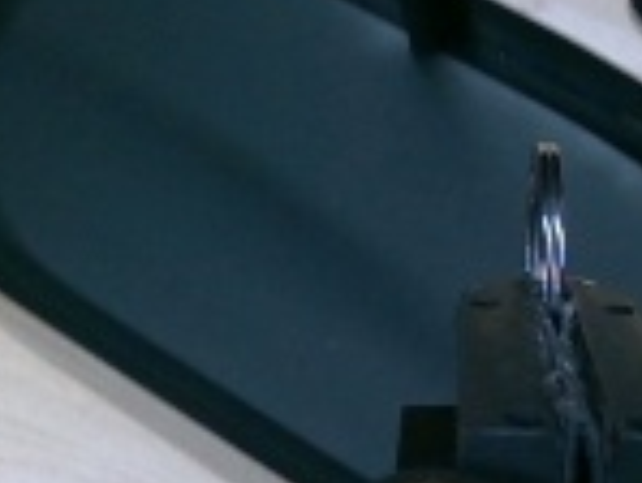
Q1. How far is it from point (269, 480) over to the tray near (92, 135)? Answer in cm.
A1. 13.4

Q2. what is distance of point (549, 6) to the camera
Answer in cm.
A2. 31.8

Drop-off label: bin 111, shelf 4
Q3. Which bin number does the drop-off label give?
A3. Bin 111

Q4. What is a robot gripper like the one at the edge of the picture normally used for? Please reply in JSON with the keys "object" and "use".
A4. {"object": "robot gripper", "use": "grasping and holding things"}

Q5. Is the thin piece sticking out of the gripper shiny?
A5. Yes, it is.

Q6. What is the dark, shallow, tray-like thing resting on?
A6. It is resting on a pale, light-coloured surface.

